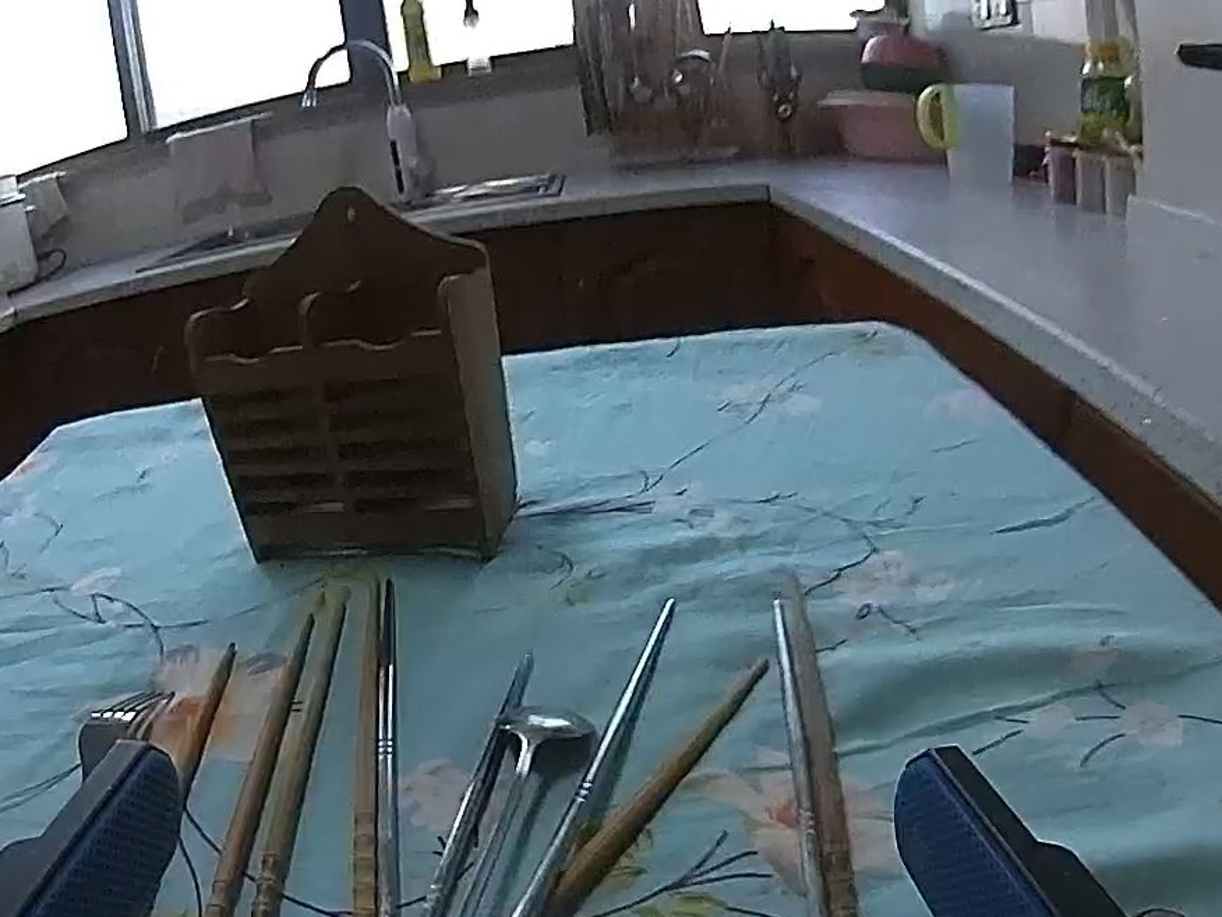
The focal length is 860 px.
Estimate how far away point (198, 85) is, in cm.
191.7
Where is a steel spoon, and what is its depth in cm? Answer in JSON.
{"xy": [481, 884], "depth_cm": 24.2}
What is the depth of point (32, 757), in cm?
31.6
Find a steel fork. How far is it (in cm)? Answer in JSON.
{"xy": [126, 712], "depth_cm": 34.1}
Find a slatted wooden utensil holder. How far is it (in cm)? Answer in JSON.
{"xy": [363, 409], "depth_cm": 40.5}
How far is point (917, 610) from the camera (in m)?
0.328
